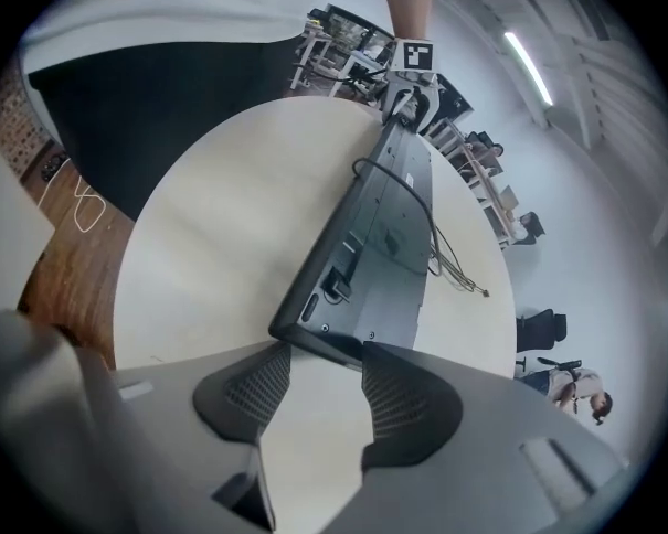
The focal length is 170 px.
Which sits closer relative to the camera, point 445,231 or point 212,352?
point 212,352

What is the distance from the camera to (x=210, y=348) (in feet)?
0.291

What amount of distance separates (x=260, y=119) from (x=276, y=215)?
152 mm

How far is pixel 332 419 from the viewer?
108mm

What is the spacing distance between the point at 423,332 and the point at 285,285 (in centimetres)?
16.7

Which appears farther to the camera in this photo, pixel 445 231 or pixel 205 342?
pixel 445 231

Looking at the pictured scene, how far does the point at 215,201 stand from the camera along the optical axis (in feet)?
0.380

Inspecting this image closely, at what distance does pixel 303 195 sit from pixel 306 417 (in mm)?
196

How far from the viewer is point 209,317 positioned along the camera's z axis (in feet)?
0.308

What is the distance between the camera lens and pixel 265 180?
0.143 m

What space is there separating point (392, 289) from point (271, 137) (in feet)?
0.706

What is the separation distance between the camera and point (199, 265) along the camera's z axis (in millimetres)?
99

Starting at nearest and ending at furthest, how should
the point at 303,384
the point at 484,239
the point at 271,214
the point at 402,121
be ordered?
the point at 303,384 → the point at 271,214 → the point at 402,121 → the point at 484,239

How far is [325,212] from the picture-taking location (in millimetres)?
166

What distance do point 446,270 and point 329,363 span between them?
0.234 meters

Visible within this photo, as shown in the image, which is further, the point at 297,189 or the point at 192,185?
the point at 297,189

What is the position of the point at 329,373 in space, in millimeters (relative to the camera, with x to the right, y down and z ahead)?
(-3, 86, 120)

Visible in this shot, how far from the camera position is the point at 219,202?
0.117m

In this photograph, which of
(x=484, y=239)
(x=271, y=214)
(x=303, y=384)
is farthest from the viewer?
(x=484, y=239)

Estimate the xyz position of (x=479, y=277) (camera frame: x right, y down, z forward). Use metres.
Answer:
(0.336, 0.025, 0.315)

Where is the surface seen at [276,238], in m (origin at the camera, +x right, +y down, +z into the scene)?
(-0.048, -0.024, 0.133)

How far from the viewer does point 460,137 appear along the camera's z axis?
74.54 inches

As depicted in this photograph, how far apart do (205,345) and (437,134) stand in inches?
174.71
